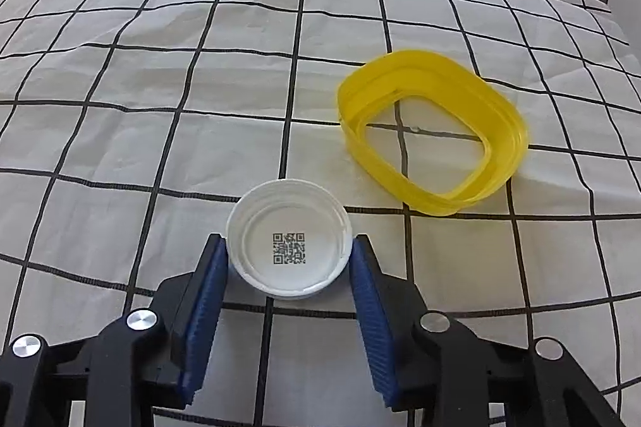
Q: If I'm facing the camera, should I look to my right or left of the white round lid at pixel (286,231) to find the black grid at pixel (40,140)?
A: right
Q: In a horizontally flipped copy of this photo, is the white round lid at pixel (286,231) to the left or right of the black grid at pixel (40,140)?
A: left
